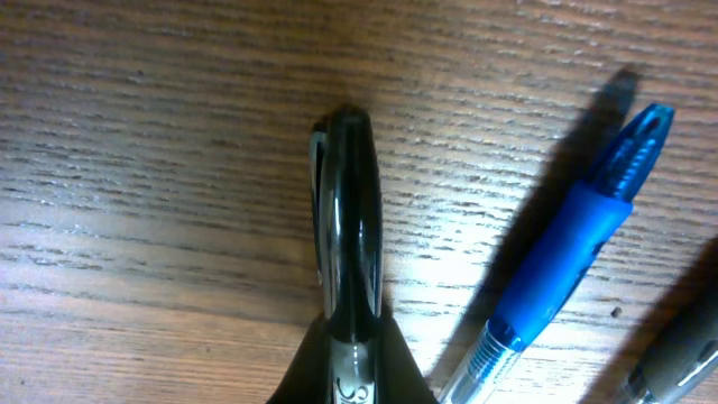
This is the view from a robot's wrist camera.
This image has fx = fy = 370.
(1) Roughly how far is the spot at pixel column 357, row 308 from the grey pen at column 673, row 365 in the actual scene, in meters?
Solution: 0.086 meters
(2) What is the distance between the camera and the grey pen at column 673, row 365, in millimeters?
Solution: 93 millimeters
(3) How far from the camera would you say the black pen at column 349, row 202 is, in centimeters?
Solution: 6.6 centimeters
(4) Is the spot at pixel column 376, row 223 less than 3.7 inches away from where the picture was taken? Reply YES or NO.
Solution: YES
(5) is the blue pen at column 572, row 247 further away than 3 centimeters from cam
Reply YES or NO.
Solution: YES
